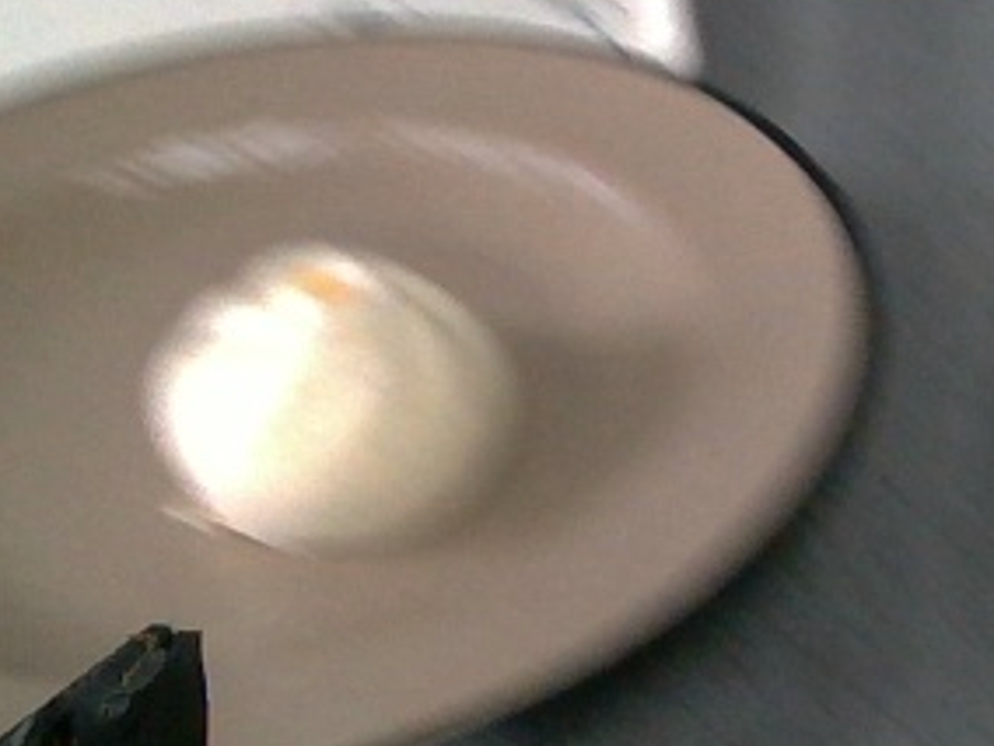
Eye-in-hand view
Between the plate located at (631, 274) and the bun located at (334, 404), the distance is 3 in.
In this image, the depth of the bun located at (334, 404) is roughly 9 in.
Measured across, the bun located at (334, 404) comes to 2 in.
